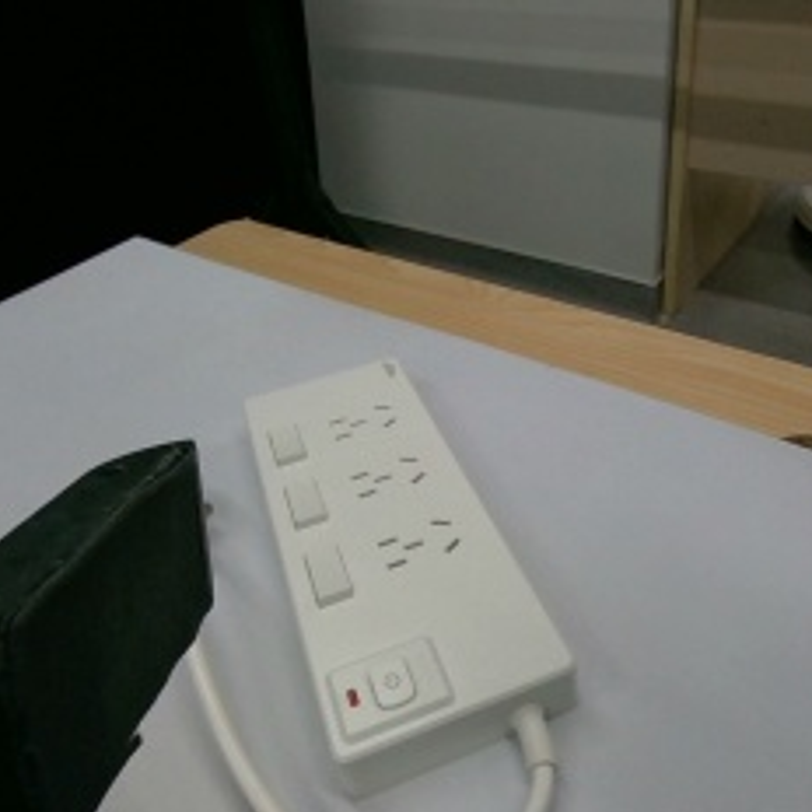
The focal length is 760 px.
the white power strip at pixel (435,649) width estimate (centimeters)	8.4
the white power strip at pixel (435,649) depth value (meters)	0.266
